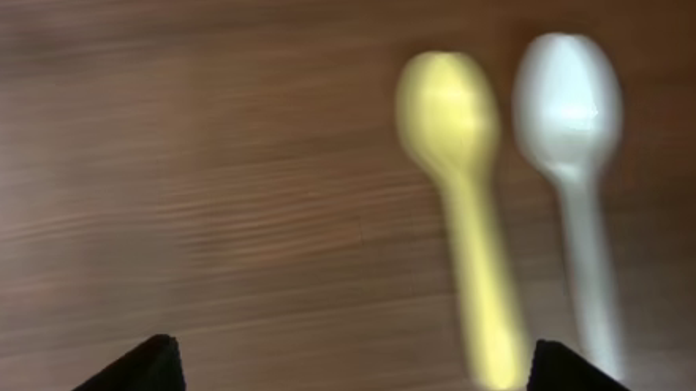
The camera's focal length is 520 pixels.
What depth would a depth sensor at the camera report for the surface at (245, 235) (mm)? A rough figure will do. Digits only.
234

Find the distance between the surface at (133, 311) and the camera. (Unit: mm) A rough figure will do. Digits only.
236

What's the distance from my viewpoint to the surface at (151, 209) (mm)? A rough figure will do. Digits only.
230

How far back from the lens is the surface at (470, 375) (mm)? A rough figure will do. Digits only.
248

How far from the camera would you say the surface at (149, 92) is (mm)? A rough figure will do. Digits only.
223

